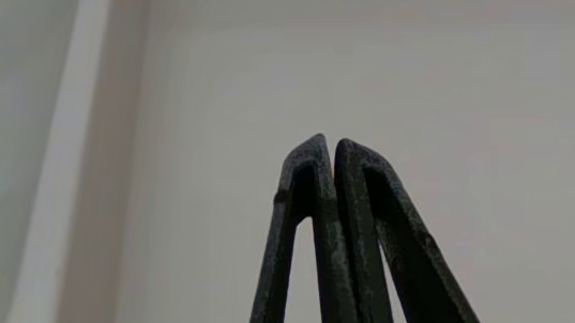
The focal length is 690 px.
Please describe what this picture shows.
The picture shows a dark two-fingered gripper with its fingertips close together in front of a plain, pale surface, with a lighter band running along the left side.

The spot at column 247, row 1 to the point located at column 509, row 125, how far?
Just about 15.5 cm.

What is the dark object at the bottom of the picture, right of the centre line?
The fingers of a gripper.

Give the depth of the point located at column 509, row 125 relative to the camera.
Looks like 31.9 cm.

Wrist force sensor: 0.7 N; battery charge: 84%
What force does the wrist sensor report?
0.7 N.

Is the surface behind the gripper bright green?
No, it is pale grey.

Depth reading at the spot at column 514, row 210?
28.7 cm, roughly.

